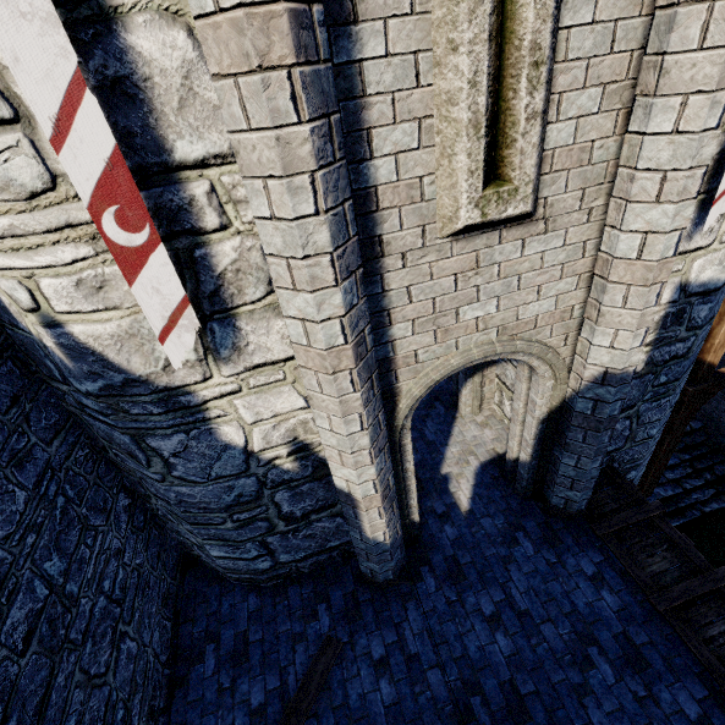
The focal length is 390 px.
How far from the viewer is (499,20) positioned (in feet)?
7.97

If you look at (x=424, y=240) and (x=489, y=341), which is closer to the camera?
(x=424, y=240)

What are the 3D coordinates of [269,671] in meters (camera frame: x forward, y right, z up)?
(4.92, -1.14, -3.81)

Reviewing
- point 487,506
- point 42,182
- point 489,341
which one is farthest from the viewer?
point 487,506

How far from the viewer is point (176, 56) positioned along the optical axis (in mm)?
2253

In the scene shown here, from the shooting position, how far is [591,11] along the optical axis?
2592 millimetres

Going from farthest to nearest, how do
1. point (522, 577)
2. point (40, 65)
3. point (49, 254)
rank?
point (522, 577), point (49, 254), point (40, 65)

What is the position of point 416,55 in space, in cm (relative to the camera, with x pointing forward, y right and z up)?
(249, 35, 199)

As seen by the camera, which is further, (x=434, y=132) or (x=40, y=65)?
(x=434, y=132)

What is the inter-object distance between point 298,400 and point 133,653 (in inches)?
138

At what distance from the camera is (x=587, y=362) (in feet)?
13.7

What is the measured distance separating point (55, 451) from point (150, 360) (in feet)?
6.12

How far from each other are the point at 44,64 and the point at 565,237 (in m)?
3.85

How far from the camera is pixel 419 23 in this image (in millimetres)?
2402

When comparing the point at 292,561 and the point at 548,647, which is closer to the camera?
the point at 548,647

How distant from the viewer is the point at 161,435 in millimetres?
3801

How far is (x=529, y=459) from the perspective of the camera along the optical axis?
5.55 m

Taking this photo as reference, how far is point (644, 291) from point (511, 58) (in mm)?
2295

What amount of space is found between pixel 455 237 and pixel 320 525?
3.98 metres

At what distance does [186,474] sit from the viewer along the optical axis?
4.18 meters

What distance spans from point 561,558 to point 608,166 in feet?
16.2

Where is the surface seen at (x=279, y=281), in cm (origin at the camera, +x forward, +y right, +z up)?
(275, -58, 57)

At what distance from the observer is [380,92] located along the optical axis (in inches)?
101
